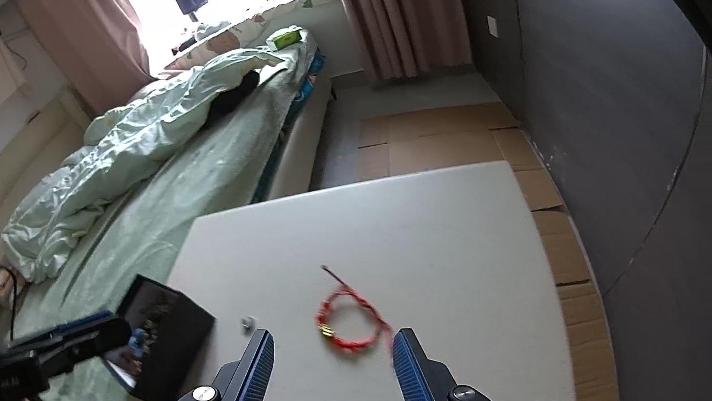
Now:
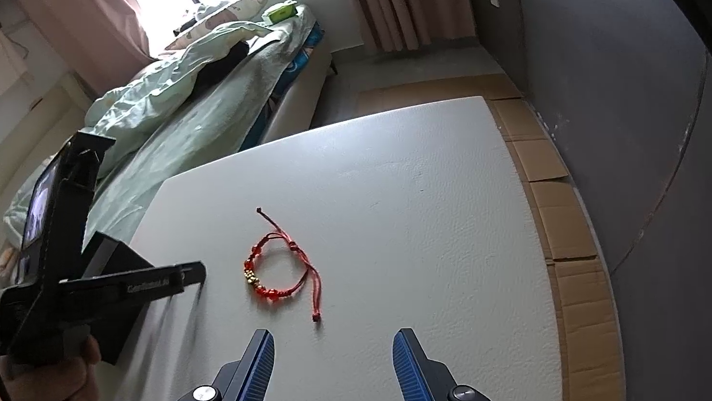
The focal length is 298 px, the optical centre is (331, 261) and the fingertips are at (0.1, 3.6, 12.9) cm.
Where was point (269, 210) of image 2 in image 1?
[332, 266]
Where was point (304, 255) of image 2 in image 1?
[374, 311]
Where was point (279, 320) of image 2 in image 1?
[360, 367]
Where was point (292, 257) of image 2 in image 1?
[363, 312]
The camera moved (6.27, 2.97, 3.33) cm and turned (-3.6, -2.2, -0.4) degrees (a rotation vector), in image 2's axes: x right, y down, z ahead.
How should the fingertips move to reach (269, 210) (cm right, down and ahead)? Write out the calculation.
Match in image 1: (332, 266)
Lens distortion: small
Without the rotation = (332, 266) rotated by (3.6, 2.2, 0.4) degrees = (343, 247)
Disparity in x = 343 - 269 = 74 px
Pixels from centre = 343 - 331 = 12 px
Depth = (focal length * move right - pixels from centre * move ahead) / disparity = (298 * 6.27 - 12 * 3.33) / 74 = (1868.46 - 39.96) / 74 = 1828.5 / 74 = 24.7 cm
Right of the camera ≈ -5.3 cm
Down from the camera ≈ -4.3 cm
From the fingertips = (right, down, depth) - fingertips = (-5.3, -4.3, 24.7) - (0.1, 3.6, 12.9) = (-5.4, -7.9, 11.8) cm
Between the fingers? no
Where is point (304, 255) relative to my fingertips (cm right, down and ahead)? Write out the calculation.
Match in image 1: (374, 311)
Lens distortion: small
Without the rotation = (374, 311) rotated by (3.6, 2.2, 0.4) degrees = (385, 293)
Disparity in x = 385 - 304 = 81 px
Pixels from centre = 385 - 331 = 54 px
Depth = (focal length * move right - pixels from centre * move ahead) / disparity = (298 * 6.27 - 54 * 3.33) / 81 = (1868.46 - 179.82) / 81 = 1688.64 / 81 = 20.8 cm
Right of the camera = (x - centre x) * depth / focal length = (304 - 331) * 20.8 / 298 = -1.9 cm
Down from the camera = (y - centre y) * depth / focal length = (255 - 261) * 20.8 / 298 = -0.4 cm
From the fingertips = (right, down, depth) - fingertips = (-1.9, -0.4, 20.8) - (0.1, 3.6, 12.9) = (-2.0, -4.0, 7.9) cm
Between the fingers? no
